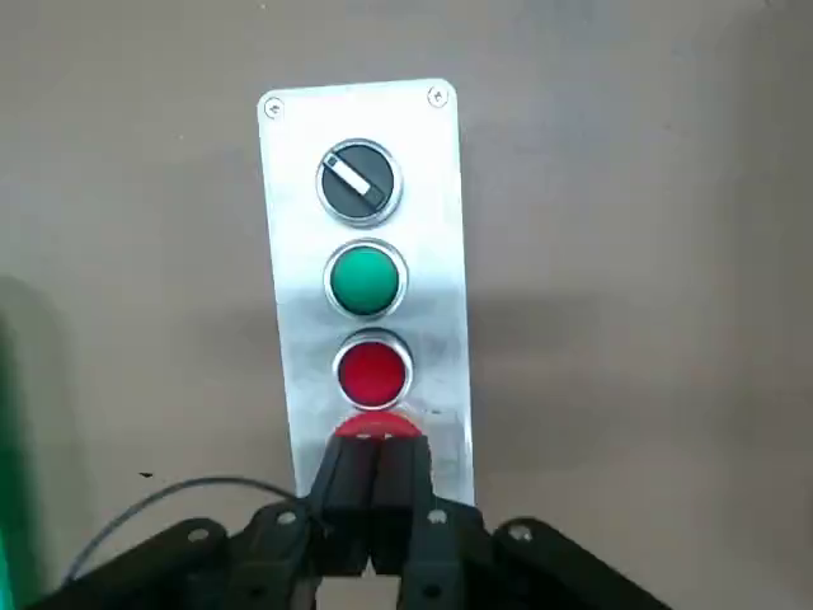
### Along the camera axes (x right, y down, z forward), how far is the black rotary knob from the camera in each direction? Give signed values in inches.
(-0.7, -1.7, 6.5)

